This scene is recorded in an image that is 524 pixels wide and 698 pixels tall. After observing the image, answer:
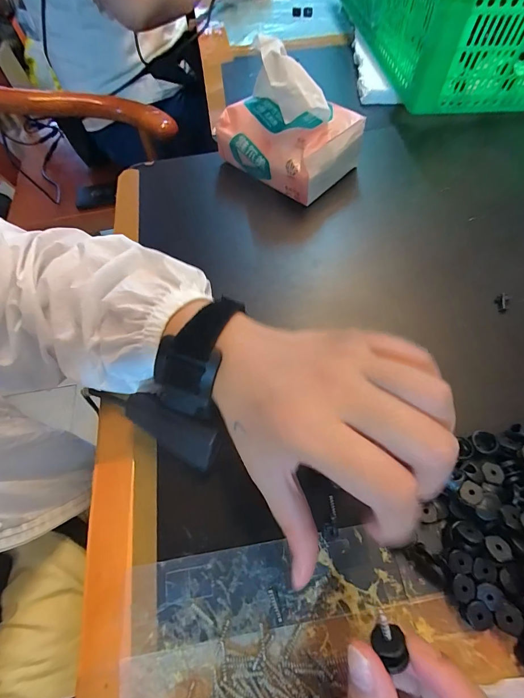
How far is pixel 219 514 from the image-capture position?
209 millimetres

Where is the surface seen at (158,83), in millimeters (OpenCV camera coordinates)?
(-222, -572, 742)

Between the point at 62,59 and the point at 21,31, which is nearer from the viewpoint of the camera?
the point at 62,59

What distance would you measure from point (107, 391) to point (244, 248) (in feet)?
0.616

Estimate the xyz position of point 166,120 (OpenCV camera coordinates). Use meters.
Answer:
(-0.181, -0.434, 0.650)

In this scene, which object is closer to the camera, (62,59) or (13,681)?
(13,681)

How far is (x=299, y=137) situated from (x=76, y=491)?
0.420 meters

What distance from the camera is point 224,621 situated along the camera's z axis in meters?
0.176

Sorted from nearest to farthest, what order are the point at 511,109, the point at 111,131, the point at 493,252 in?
1. the point at 493,252
2. the point at 511,109
3. the point at 111,131

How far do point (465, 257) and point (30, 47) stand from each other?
2042mm

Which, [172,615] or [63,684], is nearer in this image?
[172,615]

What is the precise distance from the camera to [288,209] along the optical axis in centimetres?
35.8

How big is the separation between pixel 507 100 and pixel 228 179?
1.170ft

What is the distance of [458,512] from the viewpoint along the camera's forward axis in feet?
0.616

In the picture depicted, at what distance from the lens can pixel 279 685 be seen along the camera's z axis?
0.517 feet

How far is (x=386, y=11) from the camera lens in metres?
0.465

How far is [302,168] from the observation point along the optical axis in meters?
0.333

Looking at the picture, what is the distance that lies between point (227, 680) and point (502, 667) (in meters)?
0.145

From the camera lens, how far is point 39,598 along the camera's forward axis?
0.260 meters

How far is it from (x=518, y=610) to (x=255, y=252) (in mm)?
324

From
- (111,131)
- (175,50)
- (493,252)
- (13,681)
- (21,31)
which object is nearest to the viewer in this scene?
(13,681)

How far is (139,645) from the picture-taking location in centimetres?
17.3

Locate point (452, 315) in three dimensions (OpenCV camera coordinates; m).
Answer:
(0.164, -0.027, 0.272)
